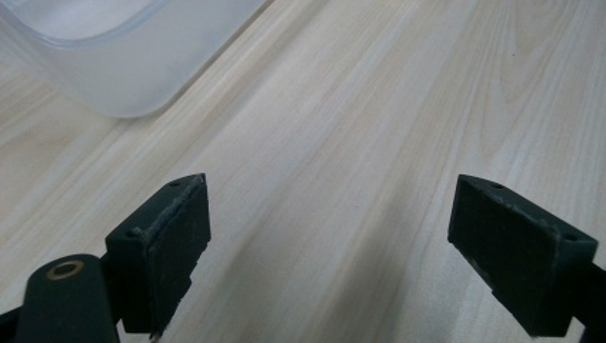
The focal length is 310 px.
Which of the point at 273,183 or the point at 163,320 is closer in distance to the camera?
the point at 163,320

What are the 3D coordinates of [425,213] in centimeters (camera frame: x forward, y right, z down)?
(13.1, 5.2, 1.8)

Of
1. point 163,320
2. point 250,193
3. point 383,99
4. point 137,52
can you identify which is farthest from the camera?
point 383,99

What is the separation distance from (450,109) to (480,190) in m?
0.088

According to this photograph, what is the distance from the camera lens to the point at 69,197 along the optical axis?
128mm

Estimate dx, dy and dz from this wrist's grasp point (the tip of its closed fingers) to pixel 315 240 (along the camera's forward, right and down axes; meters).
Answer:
(0.011, -0.005, 0.020)

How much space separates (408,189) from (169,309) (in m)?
0.103

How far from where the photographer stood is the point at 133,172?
0.135 m

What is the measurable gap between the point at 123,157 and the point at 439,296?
143mm

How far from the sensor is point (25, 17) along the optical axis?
174 millimetres

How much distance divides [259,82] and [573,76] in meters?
0.174

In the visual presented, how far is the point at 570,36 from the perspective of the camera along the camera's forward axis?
0.187 metres

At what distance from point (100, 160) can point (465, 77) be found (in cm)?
18.7

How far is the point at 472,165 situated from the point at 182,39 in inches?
5.51

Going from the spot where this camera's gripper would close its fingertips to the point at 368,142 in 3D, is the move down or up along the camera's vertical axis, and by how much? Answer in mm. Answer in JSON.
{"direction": "up", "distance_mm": 21}

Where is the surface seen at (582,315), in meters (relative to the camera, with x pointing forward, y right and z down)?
(0.063, 0.057, 0.029)

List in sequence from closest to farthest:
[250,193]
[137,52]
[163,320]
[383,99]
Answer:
1. [163,320]
2. [137,52]
3. [250,193]
4. [383,99]

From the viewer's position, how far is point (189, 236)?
0.081 metres

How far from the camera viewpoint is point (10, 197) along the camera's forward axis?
12.7cm

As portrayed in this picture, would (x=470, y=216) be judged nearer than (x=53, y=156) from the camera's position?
Yes

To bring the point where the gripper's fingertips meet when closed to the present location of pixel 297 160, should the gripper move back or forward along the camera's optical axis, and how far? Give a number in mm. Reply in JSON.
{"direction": "forward", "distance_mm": 27}

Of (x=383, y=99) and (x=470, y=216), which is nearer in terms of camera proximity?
(x=470, y=216)

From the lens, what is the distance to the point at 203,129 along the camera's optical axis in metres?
0.147

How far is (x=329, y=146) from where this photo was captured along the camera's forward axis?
145 millimetres

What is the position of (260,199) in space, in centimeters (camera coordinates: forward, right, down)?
(13.1, -1.8, 1.2)

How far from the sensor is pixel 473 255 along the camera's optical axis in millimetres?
87

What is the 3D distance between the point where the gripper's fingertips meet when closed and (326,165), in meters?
0.029
